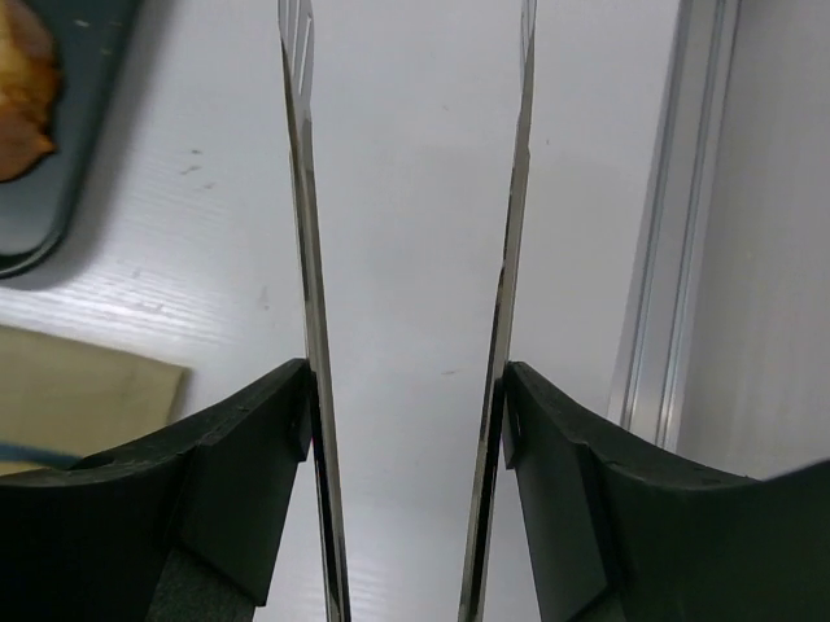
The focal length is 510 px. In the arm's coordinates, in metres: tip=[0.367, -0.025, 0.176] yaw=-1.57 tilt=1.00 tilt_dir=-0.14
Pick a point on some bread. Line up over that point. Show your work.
Bread: pixel (30, 78)
Where the gripper would land: (363, 368)
Offset right in the picture ≈ -0.179 m
Offset up in the picture ≈ 0.152 m
Picture right, in the arm's axes = (cos(yaw), sin(yaw)) = (cos(-1.57), sin(-1.57)) = (0.001, -1.000)
Picture up, in the arm's axes = (-sin(yaw), cos(yaw)) = (1.000, 0.001)
Move = offset right · picture right + offset up · picture up = -0.179 · (0.001, -1.000) + 0.152 · (1.000, 0.001) = (0.152, 0.179) m
New position = tip + move = (0.367, -0.025) + (0.152, 0.179) = (0.519, 0.154) m
Length of the move = √(0.152² + 0.179²) = 0.235 m
Lined up already (within 0.02 m)? 0.235 ≥ 0.02, so no
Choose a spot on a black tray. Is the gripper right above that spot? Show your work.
Black tray: pixel (91, 29)
Where the gripper would land: (363, 368)
Offset right in the picture ≈ -0.159 m
Offset up in the picture ≈ 0.193 m
Picture right, in the arm's axes = (cos(yaw), sin(yaw)) = (cos(-1.57), sin(-1.57)) = (0.001, -1.000)
Picture up, in the arm's axes = (-sin(yaw), cos(yaw)) = (1.000, 0.001)
Move = offset right · picture right + offset up · picture up = -0.159 · (0.001, -1.000) + 0.193 · (1.000, 0.001) = (0.193, 0.159) m
New position = tip + move = (0.367, -0.025) + (0.193, 0.159) = (0.560, 0.134) m
Length of the move = √(0.193² + 0.159²) = 0.250 m
Lined up (within 0.02 m)? 0.250 ≥ 0.02, so no
